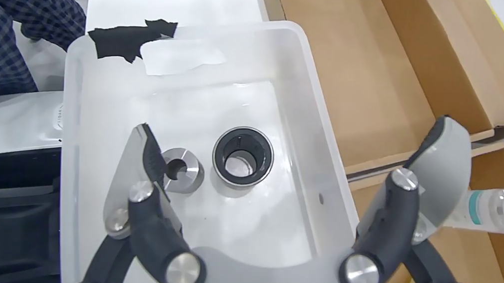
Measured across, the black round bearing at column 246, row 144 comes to 50 mm.
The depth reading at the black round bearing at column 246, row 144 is 227 mm.
